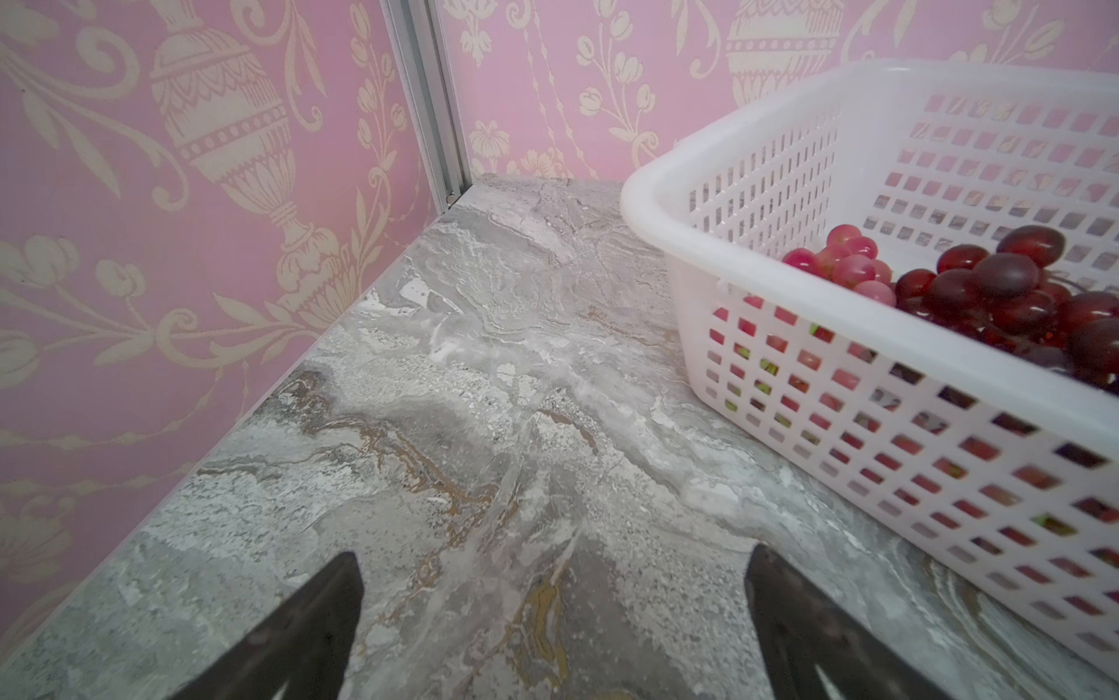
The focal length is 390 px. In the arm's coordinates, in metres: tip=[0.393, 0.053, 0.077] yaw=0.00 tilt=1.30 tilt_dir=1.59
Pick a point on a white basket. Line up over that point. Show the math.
White basket: pixel (965, 443)
Spot straight below the gripper: (562, 644)
Gap right in the picture ≈ 0.116 m
Gap up in the picture ≈ 0.027 m
Picture right, in the arm's axes = (cos(yaw), sin(yaw)) = (cos(0.00), sin(0.00)) = (1.000, 0.000)
Picture up, in the arm's axes = (-sin(yaw), cos(yaw)) = (0.000, 1.000)
Move = gap right × picture right + gap up × picture up = 0.116 × (1.000, 0.000) + 0.027 × (0.000, 1.000) = (0.116, 0.027) m
New position = tip + move = (0.393, 0.053) + (0.116, 0.027) = (0.509, 0.080) m
Distance to move = √(0.116² + 0.027²) = 0.119 m
Lined up before moving (within 0.02 m)? 0.119 ≥ 0.02, so no
